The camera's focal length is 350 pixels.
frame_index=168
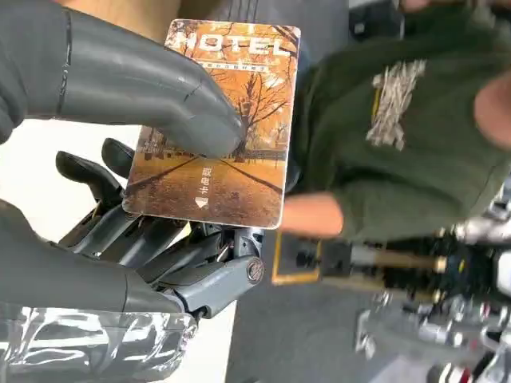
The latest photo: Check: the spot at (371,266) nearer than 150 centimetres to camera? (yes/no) No
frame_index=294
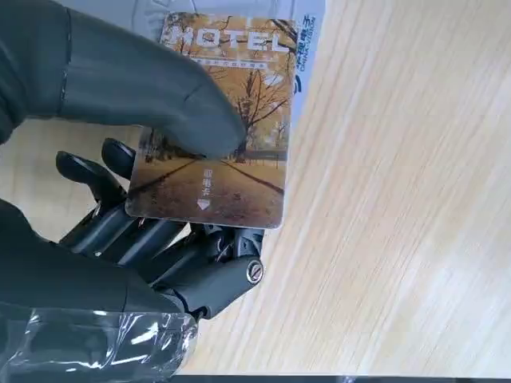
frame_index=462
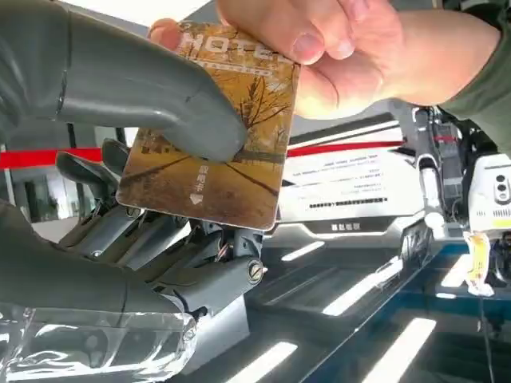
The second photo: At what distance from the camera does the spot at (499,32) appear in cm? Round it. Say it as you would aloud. Twenty-three centimetres
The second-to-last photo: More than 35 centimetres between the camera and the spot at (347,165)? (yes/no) No
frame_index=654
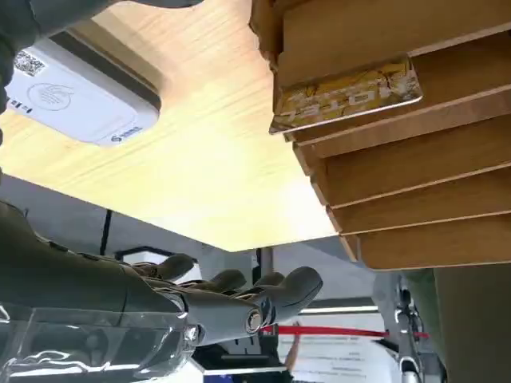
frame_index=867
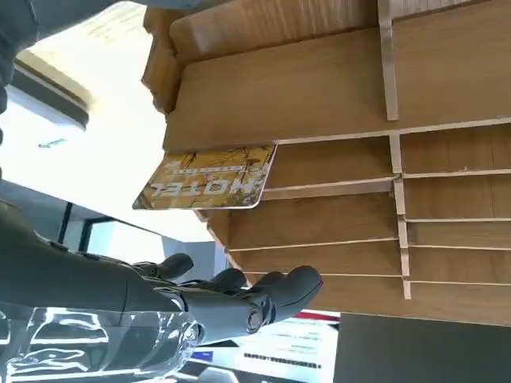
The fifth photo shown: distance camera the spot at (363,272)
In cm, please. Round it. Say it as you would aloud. Twenty centimetres
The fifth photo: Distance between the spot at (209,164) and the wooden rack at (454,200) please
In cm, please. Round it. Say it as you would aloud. Eleven centimetres
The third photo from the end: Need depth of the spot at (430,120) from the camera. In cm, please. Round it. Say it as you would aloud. One hundred seventy-eight centimetres
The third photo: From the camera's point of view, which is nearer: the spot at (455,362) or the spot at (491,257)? The spot at (491,257)
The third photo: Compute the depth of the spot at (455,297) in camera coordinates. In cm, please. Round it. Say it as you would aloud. Three hundred fifty-four centimetres
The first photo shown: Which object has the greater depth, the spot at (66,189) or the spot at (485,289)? The spot at (485,289)
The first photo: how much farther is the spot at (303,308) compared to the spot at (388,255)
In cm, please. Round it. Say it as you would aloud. Thirty-four centimetres
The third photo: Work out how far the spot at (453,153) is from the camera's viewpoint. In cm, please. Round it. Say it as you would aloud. One hundred seventy-four centimetres
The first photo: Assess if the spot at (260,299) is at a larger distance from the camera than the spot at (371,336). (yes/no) No
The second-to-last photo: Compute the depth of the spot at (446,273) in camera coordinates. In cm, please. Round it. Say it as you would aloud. Twenty-eight centimetres
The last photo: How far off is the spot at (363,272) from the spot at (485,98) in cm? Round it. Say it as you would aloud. Eleven centimetres
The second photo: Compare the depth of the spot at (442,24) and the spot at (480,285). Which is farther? The spot at (480,285)
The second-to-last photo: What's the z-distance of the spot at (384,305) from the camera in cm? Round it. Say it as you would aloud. Three hundred thirty-four centimetres
